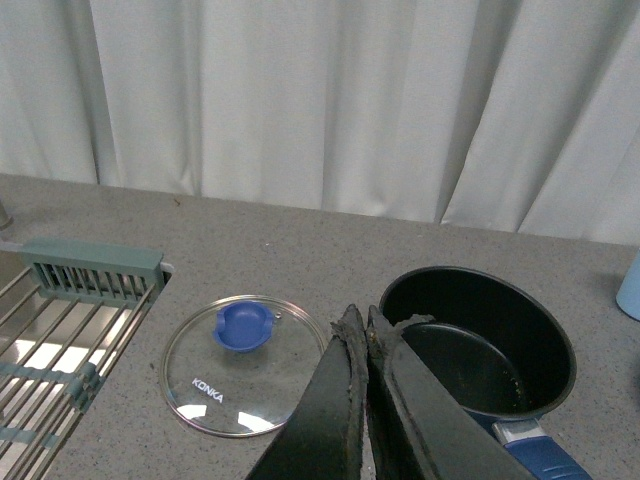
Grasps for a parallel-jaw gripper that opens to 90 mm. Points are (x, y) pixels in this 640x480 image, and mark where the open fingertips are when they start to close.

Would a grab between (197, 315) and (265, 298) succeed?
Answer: No

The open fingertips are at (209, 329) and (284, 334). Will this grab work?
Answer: Yes

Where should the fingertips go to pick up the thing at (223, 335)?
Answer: [[203, 349], [284, 340]]

